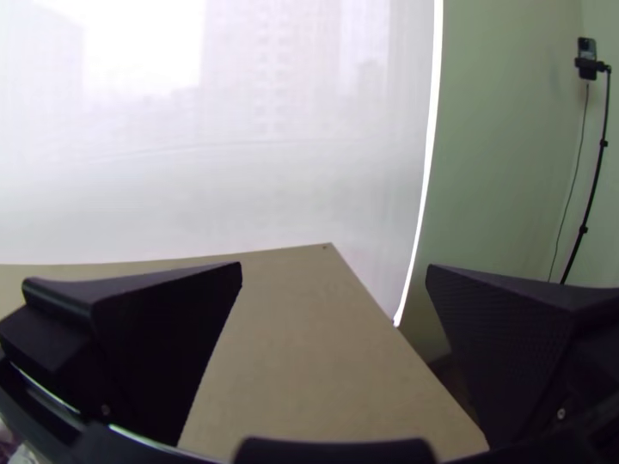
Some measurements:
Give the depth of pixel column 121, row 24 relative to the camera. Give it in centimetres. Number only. 36.0
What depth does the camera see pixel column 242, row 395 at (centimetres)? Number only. 29.2
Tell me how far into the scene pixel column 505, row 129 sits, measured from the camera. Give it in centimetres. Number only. 69.9
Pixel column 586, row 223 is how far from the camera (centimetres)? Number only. 69.0
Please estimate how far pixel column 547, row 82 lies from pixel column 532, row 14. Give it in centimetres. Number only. 25.6
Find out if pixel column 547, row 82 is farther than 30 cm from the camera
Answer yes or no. Yes.
